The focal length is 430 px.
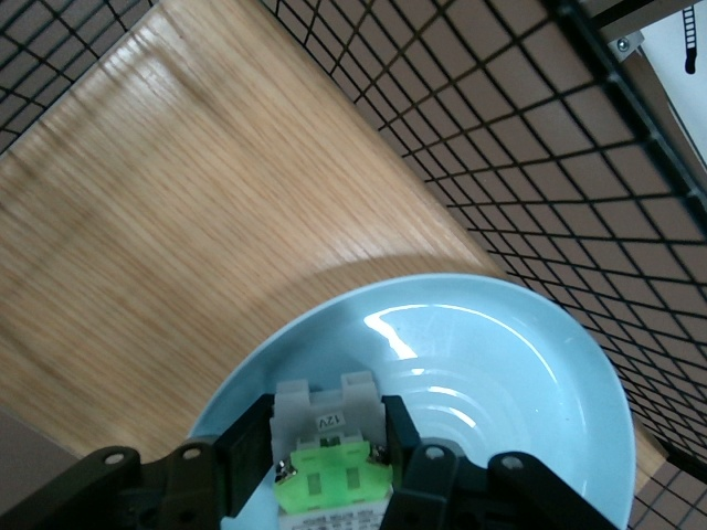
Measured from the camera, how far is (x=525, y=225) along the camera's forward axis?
131 mm

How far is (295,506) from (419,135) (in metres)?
0.12

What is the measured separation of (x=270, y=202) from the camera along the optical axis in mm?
148

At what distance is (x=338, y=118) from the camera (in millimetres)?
150

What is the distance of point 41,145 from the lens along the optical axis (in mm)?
129

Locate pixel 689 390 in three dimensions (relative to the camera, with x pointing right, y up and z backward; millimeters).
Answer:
(109, -39, -139)

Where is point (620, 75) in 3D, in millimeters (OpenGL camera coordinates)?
(42, 31, -68)

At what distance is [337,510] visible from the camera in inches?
5.26

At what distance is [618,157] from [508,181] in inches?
1.51

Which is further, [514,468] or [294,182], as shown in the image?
[294,182]

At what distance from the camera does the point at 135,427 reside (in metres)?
0.15

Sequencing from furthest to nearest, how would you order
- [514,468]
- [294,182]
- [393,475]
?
[294,182]
[393,475]
[514,468]

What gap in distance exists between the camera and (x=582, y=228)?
0.11 metres

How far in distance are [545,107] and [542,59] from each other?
0.45 inches

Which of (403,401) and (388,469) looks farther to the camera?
(403,401)

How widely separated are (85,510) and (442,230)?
0.14 m

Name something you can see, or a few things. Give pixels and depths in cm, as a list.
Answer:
- green connector [333,480]: 13.2 cm
- plate [509,374]: 17.4 cm

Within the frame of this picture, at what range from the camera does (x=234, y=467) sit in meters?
0.11
